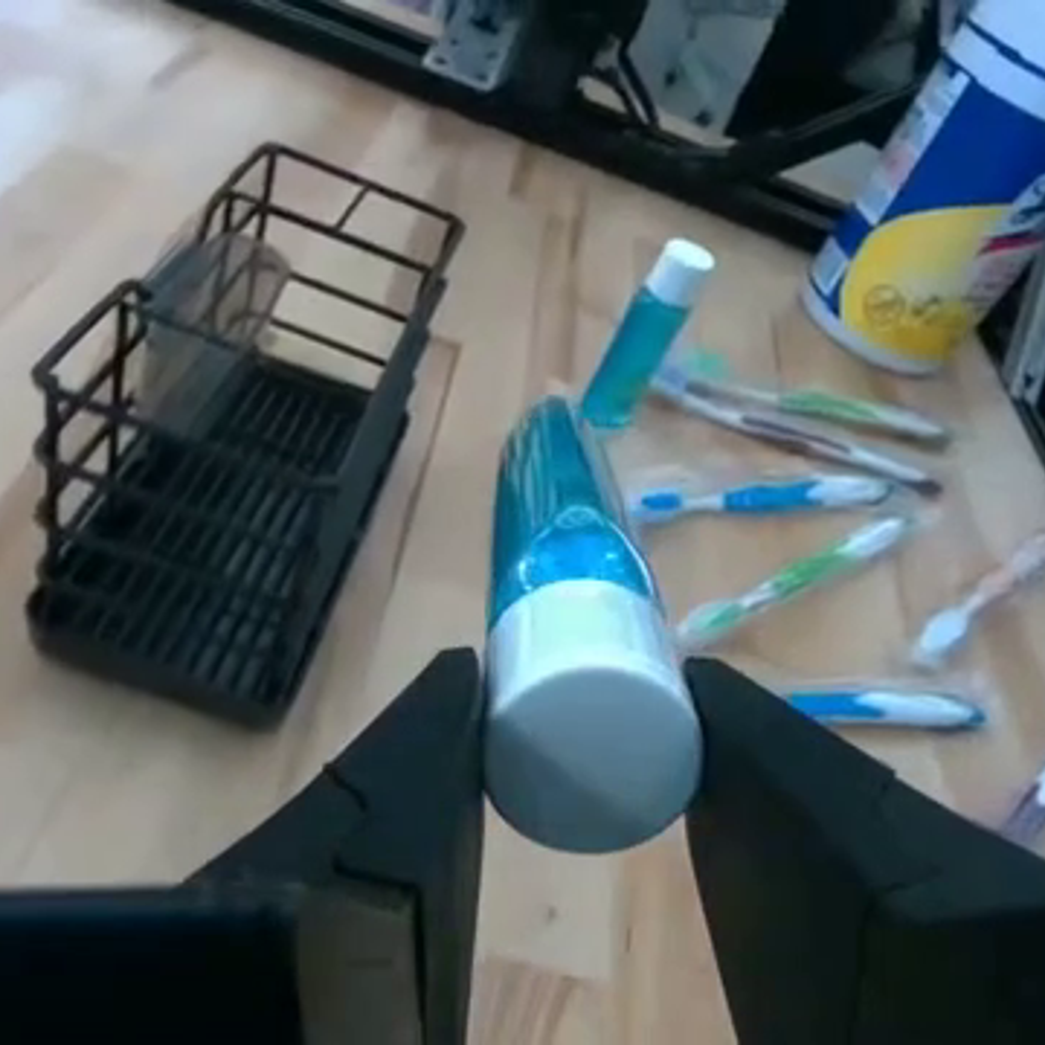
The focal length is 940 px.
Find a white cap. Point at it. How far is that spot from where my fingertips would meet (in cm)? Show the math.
Where the fingertips would meet: pixel (580, 696), depth ≈ 11.0 cm
White cap: pixel (590, 721), depth ≈ 8.9 cm
Forward = object depth - fingertip depth = 8.9 - 11.0 = -2.1 cm
Right of the fingertips ≈ -0.1 cm
Down from the fingertips ≈ -0.1 cm
Straight-line distance = sqrt(forward^2 + right^2 + down^2) = sqrt((-2.1)^2 + (-0.1)^2 + (-0.1)^2) = 2.1 cm
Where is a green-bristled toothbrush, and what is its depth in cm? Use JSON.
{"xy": [817, 404], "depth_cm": 50.3}
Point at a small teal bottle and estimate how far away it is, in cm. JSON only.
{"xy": [663, 303], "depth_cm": 40.3}
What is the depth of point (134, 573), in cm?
29.1
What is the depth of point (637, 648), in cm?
9.2
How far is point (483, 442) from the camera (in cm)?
42.1
